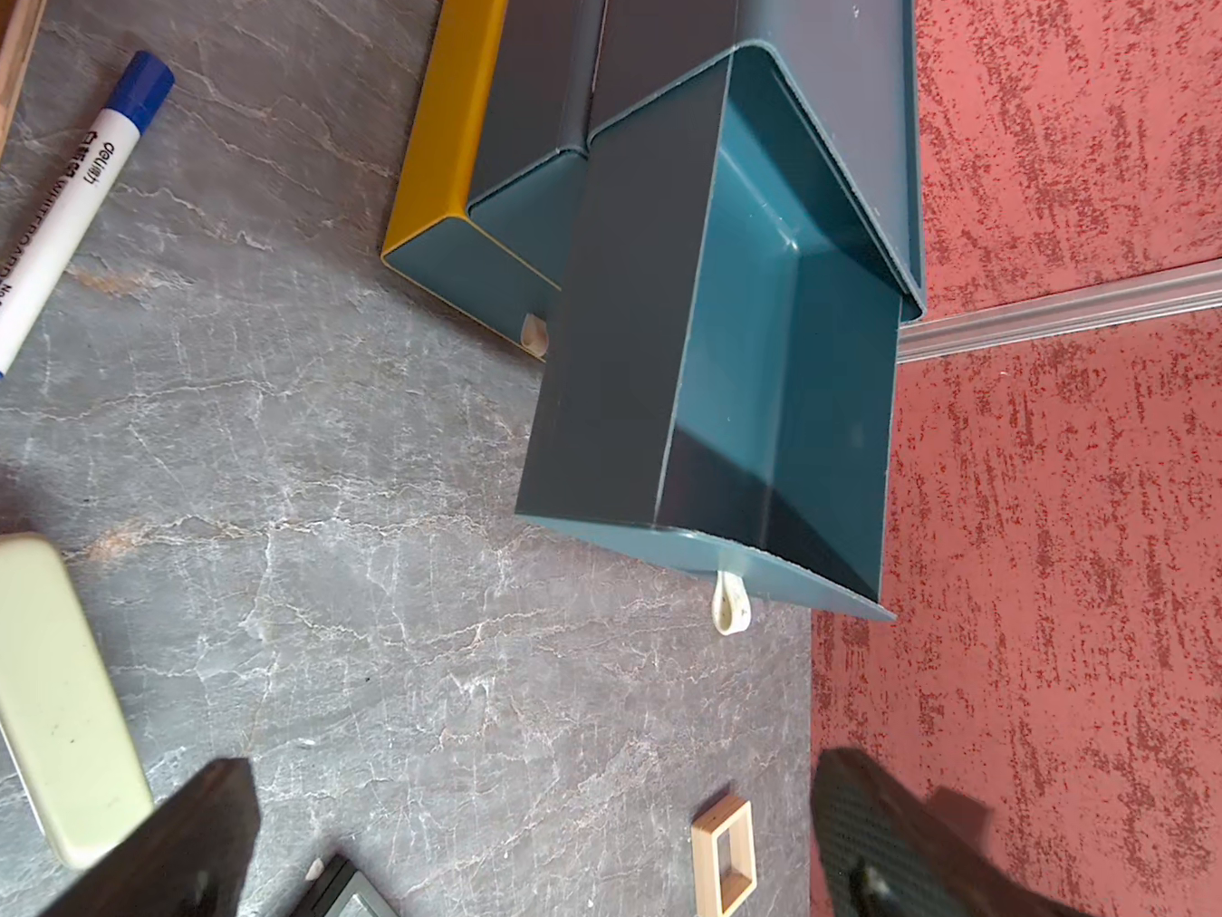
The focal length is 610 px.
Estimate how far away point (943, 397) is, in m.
0.754
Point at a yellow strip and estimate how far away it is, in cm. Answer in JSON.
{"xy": [473, 13], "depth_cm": 34.4}
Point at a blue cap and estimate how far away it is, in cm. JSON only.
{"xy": [147, 81], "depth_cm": 25.5}
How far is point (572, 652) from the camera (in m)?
0.430
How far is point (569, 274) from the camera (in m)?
0.221
